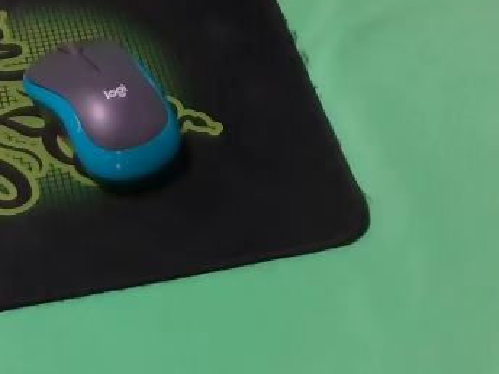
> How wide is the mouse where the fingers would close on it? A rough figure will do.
Roughly 5 cm.
